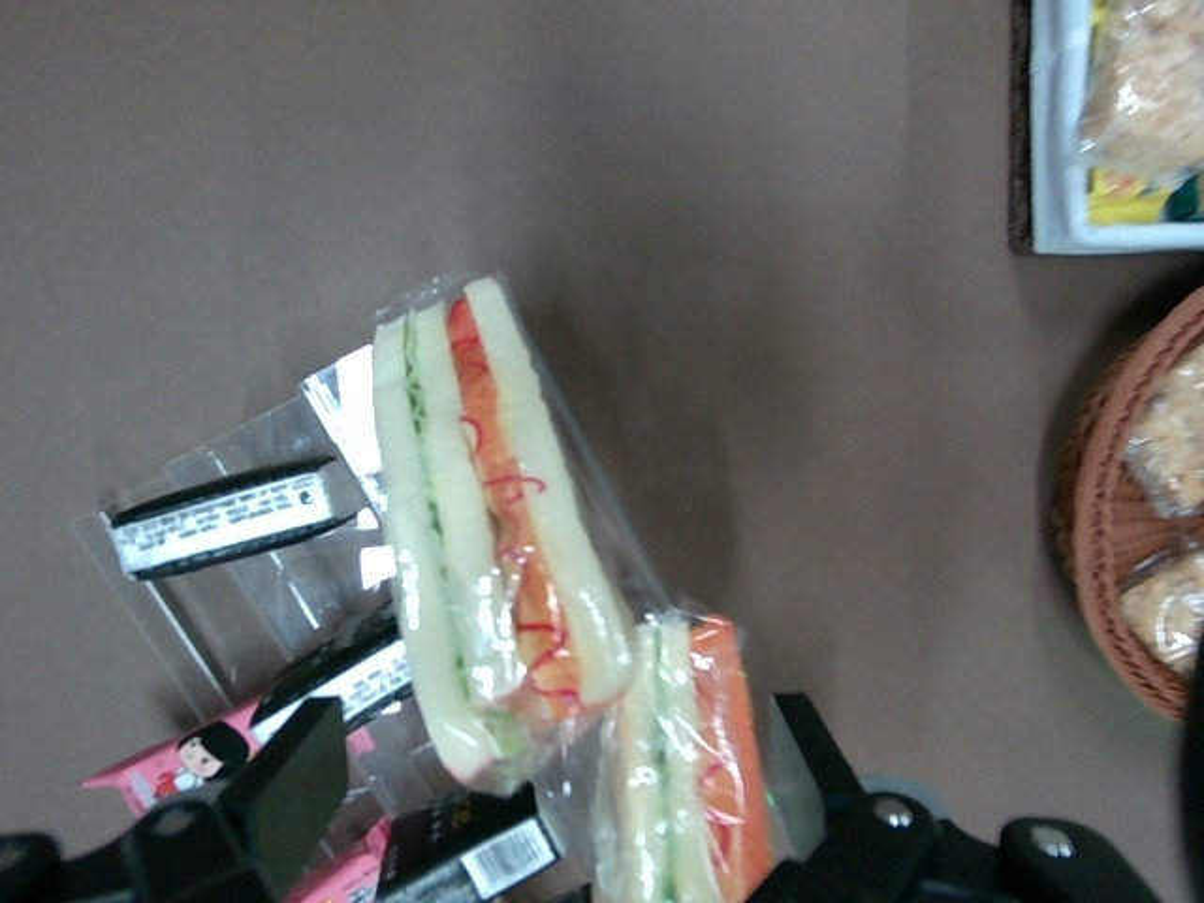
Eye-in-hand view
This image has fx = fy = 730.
distance camera to the sandwich @ (516,625):
17.0 cm.
grip width for the sandwich @ (516,625):
4.9 cm.
